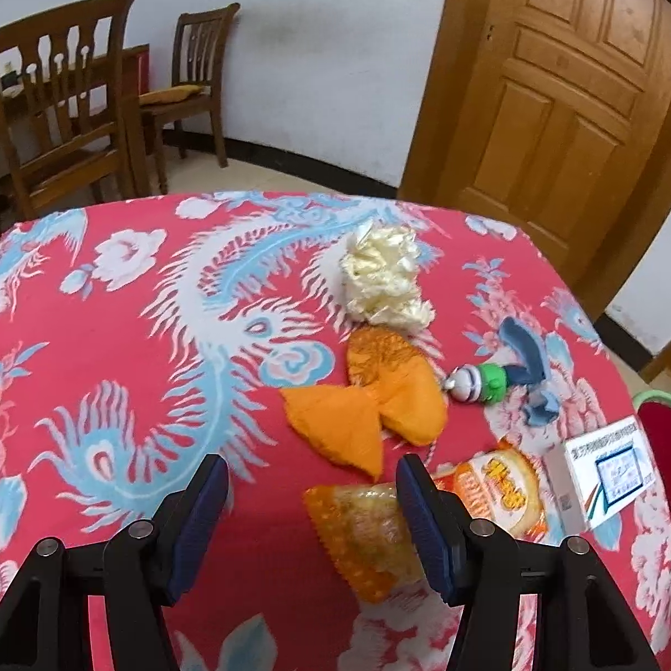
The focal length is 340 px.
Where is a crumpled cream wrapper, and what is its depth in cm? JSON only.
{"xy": [387, 282], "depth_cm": 15.7}
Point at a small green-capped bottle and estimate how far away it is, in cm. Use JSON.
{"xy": [478, 381], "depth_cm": 15.7}
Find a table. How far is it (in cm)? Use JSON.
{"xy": [45, 381], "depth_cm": 14.8}
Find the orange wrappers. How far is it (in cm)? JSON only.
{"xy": [367, 410], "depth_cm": 14.3}
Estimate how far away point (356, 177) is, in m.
1.308
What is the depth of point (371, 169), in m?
1.253
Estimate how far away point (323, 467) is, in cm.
14.4
